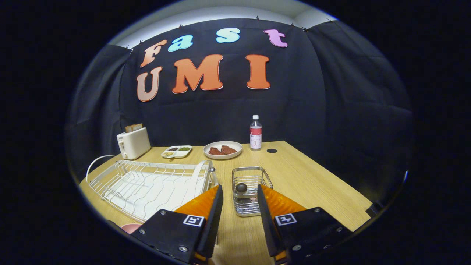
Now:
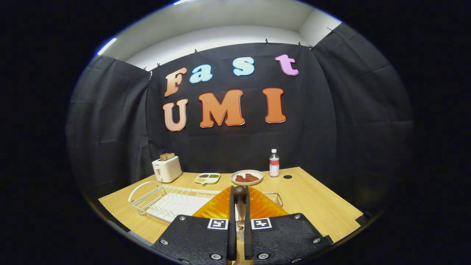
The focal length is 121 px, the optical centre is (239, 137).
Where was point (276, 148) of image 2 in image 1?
[258, 114]
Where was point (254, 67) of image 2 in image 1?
[239, 36]
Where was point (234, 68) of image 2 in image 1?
[218, 36]
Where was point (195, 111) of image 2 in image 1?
[169, 78]
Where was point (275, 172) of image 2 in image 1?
[257, 144]
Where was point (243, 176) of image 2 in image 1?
[219, 148]
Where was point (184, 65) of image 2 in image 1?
[166, 38]
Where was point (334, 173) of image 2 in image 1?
[322, 152]
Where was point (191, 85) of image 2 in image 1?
[168, 53]
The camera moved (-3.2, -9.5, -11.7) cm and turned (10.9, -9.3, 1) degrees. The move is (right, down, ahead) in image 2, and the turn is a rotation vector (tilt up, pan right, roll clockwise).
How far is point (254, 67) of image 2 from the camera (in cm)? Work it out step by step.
In image 1: (239, 36)
Lens distortion: too large to triangulate
Estimated depth ~ 90.0 cm
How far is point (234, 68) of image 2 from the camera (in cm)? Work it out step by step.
In image 1: (218, 36)
Lens distortion: too large to triangulate
Estimated depth ~ 91.4 cm
